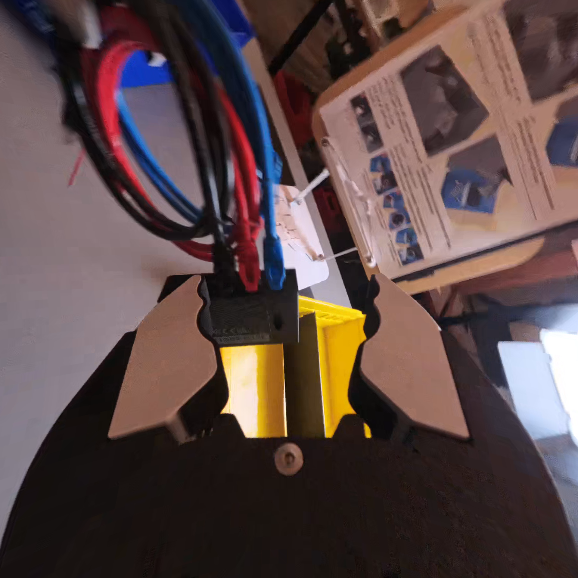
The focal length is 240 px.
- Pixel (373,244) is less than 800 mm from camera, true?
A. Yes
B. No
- A
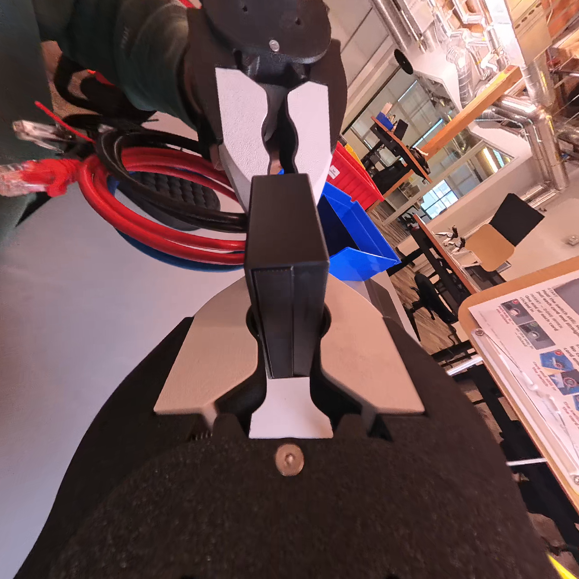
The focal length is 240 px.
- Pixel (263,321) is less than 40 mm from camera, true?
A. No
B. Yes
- A
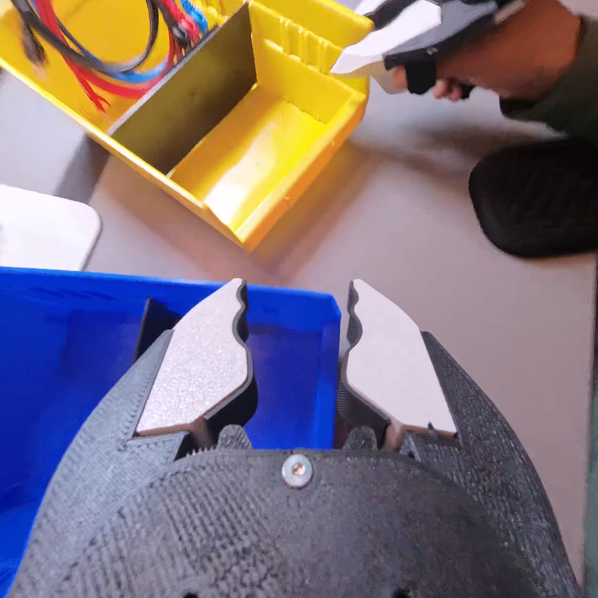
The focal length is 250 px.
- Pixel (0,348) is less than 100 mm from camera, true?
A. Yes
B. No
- B
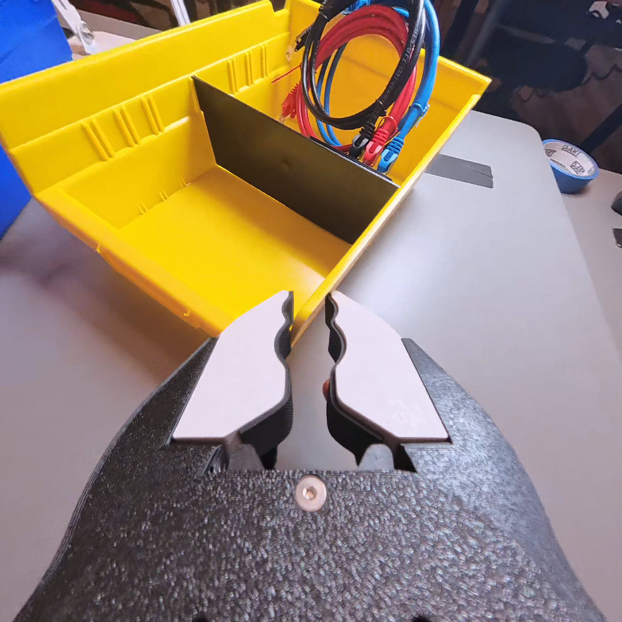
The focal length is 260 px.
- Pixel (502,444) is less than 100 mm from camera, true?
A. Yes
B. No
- A
